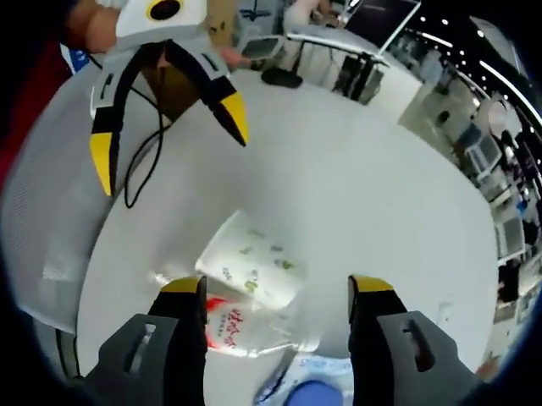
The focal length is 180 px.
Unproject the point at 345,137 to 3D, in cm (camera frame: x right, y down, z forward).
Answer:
(13.3, -11.7, 30.7)

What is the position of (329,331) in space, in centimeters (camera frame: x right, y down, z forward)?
(6.3, 15.2, 15.7)

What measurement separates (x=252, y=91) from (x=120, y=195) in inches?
12.86

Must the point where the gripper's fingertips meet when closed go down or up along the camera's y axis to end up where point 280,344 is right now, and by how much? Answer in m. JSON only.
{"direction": "down", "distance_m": 0.075}

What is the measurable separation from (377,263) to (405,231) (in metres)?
0.085

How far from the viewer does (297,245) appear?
0.203 metres

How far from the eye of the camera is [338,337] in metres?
0.155

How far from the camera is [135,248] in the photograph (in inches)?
6.65

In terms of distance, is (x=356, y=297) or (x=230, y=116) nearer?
(x=356, y=297)

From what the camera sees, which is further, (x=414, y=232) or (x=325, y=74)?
(x=325, y=74)

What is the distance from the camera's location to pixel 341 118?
336mm

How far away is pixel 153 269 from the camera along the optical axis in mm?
163

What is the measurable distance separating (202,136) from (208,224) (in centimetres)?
15.0

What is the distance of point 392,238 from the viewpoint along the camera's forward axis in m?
0.223

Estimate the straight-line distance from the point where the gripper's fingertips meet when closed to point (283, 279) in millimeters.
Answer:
11

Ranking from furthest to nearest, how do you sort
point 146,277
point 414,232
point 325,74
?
1. point 325,74
2. point 414,232
3. point 146,277

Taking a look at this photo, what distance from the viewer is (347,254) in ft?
0.671

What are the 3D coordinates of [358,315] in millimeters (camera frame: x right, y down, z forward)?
(41, 56, 67)

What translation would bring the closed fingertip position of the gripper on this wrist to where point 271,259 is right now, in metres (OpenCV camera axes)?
(-0.014, -0.008, 0.009)

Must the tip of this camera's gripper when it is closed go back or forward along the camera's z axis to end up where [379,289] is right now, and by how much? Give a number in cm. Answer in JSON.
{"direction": "back", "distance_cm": 4.8}

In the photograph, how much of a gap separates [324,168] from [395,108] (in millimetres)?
1826

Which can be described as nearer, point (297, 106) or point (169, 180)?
point (169, 180)

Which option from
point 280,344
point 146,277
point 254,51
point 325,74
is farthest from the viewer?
point 325,74

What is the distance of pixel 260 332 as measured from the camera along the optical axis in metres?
0.117

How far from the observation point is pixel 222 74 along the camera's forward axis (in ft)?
0.421

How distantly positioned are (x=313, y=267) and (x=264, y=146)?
185 mm

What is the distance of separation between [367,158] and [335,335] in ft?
0.936
